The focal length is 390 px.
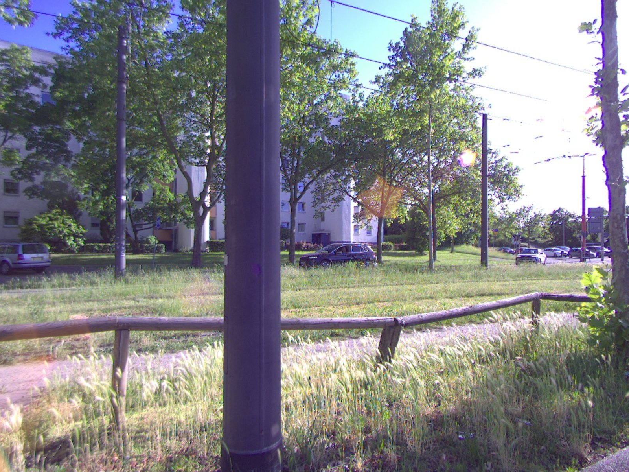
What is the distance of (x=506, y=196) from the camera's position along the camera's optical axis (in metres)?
32.8

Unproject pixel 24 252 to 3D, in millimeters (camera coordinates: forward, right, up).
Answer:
(17563, -13296, -742)

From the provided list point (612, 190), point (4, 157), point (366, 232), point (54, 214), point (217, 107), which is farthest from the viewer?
point (366, 232)

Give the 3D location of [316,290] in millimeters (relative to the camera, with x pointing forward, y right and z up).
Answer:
(10671, 60, -1432)

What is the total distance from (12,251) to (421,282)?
18099mm

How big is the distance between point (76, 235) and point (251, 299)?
32.2 meters

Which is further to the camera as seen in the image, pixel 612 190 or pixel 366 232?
pixel 366 232

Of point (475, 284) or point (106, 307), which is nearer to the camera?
point (106, 307)

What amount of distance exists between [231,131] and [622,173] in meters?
4.90

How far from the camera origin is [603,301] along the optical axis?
4.74 metres

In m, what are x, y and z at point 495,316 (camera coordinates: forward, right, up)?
(7.40, 3.45, -1.47)

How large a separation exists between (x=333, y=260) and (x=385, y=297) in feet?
36.3

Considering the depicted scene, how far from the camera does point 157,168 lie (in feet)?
89.5

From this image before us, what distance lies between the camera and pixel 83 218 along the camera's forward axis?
38101mm

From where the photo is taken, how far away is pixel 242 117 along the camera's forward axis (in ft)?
6.76

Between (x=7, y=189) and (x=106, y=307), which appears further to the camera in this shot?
(x=7, y=189)

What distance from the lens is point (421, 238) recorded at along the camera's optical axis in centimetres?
4825

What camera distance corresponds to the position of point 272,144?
2.20 meters

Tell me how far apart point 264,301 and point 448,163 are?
83.8ft

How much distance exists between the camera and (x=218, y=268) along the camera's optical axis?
2.07 meters

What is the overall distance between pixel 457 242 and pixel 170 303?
208 feet

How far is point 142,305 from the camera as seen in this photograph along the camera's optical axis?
7923 mm

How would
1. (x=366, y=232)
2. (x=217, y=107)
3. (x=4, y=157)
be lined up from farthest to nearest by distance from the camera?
(x=366, y=232) > (x=4, y=157) > (x=217, y=107)
